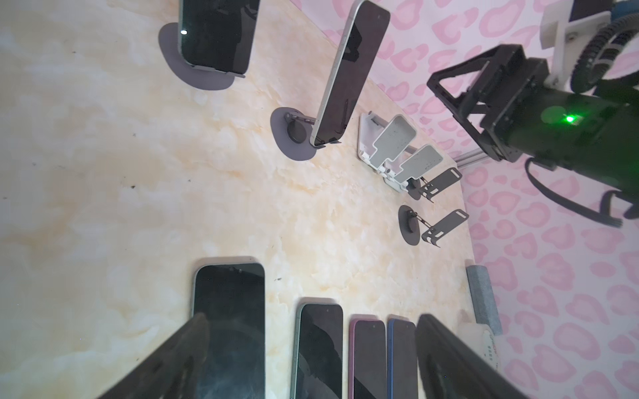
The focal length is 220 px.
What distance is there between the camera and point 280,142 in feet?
1.059

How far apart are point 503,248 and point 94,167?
0.931 metres

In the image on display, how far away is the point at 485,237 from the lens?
0.728 m

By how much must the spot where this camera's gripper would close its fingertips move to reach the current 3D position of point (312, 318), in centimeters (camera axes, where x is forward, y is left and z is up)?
(17.6, 0.0, -8.5)

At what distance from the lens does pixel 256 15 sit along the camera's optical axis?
0.230 m

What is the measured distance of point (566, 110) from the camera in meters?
0.193

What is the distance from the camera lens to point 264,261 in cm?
26.2

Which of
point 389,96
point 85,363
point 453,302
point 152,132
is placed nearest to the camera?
point 85,363

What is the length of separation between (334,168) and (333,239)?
0.380ft

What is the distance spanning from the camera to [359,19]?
0.210 meters

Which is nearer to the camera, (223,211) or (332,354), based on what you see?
(223,211)

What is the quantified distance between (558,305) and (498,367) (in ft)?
0.808

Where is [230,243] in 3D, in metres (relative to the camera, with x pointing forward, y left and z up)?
(0.243, 0.089, -0.045)

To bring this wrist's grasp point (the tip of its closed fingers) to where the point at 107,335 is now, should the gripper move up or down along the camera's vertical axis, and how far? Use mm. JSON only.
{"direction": "down", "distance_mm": 46}

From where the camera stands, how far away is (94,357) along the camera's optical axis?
0.529 ft

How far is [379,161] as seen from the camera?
43.3 cm

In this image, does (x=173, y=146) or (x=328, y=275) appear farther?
(x=328, y=275)

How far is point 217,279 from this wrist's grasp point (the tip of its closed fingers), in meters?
0.156

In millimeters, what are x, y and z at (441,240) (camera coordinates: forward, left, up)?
(575, -333, -102)

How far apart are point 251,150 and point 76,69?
0.167 meters

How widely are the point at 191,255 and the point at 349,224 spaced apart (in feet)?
0.769

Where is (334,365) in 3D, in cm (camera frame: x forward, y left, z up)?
(27.4, -2.8, -19.2)

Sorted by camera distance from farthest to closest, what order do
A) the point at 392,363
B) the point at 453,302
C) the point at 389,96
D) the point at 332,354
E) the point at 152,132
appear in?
the point at 389,96 > the point at 453,302 > the point at 392,363 > the point at 332,354 > the point at 152,132

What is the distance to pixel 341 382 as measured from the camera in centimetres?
27.5

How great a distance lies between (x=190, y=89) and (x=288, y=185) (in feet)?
0.513

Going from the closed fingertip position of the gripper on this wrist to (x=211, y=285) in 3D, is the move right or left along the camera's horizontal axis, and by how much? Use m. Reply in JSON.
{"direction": "left", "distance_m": 0.096}

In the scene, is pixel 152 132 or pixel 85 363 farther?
pixel 152 132
